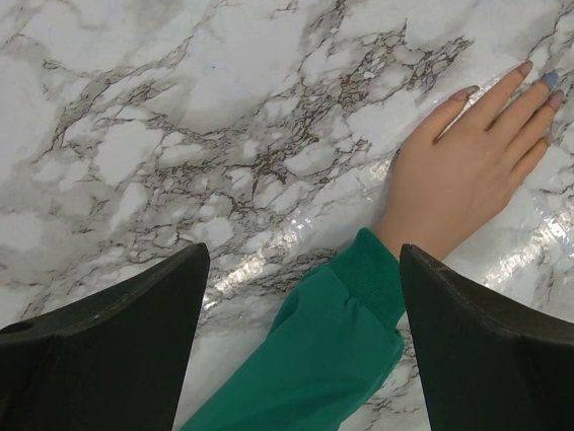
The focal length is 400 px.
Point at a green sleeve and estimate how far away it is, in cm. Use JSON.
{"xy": [332, 348], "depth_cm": 22.3}
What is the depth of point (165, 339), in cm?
11.0
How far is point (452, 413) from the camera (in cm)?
9.2
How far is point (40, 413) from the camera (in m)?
0.06
